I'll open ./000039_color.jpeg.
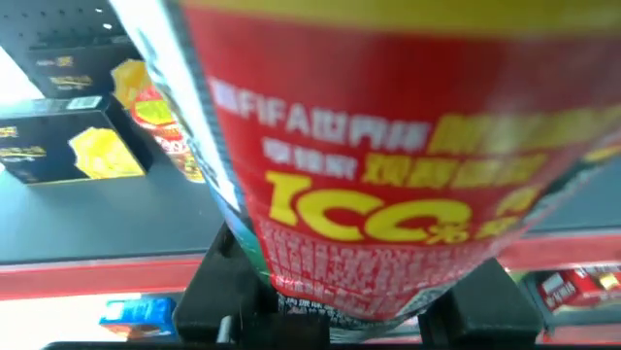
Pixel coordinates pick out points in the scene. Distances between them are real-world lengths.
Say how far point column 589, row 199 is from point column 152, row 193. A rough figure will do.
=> 51cm
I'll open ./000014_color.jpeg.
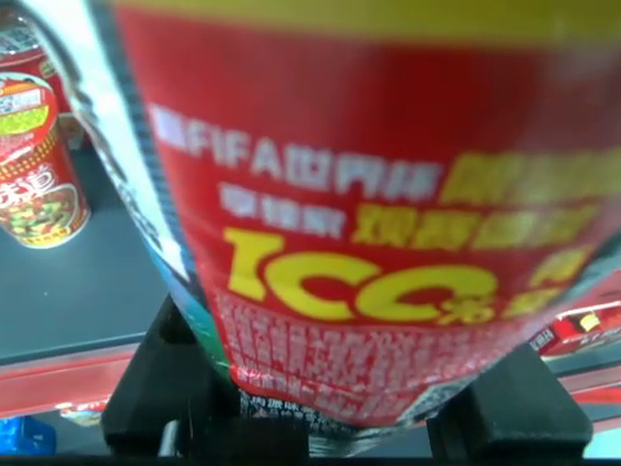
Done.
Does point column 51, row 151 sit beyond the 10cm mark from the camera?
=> Yes
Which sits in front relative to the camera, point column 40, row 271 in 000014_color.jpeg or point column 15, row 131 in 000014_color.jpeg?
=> Point column 15, row 131 in 000014_color.jpeg
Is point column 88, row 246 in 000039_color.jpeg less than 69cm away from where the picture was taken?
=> Yes
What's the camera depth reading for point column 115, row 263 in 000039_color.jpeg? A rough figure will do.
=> 34cm
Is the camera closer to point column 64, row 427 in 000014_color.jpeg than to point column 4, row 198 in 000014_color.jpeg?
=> No
